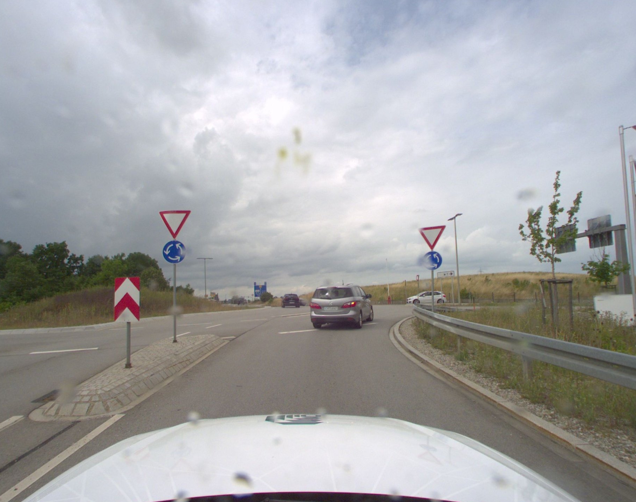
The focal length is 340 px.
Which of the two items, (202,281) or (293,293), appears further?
(293,293)

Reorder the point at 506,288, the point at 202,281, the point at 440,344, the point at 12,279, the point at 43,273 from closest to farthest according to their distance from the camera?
the point at 440,344 < the point at 202,281 < the point at 12,279 < the point at 506,288 < the point at 43,273

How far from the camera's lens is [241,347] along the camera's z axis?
8.22 m

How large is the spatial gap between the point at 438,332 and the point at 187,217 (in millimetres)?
7153

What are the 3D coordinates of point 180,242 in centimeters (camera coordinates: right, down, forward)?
(-347, -20, 831)

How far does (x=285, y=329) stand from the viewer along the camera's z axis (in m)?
11.8

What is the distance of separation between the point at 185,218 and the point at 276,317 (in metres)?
11.0

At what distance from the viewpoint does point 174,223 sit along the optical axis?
8356 mm

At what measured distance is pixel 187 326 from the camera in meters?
13.9

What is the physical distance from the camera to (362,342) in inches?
354

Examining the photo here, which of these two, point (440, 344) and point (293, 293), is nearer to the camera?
point (440, 344)

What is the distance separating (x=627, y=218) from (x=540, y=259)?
3.87m

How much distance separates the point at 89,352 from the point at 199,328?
5.35 metres

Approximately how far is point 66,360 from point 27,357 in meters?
1.31

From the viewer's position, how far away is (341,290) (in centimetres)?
1137

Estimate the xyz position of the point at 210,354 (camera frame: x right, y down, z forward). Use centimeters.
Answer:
(-252, 236, 751)

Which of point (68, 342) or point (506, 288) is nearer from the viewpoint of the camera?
point (68, 342)

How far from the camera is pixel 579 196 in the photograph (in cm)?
1103

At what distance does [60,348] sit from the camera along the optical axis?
28.5ft

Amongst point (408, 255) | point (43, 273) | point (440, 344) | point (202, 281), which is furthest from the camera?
point (43, 273)

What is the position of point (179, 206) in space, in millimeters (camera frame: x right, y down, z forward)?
(-3580, -1117, 8642)

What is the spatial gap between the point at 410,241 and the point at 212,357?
7.21m

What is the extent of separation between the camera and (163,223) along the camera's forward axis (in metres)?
8.47
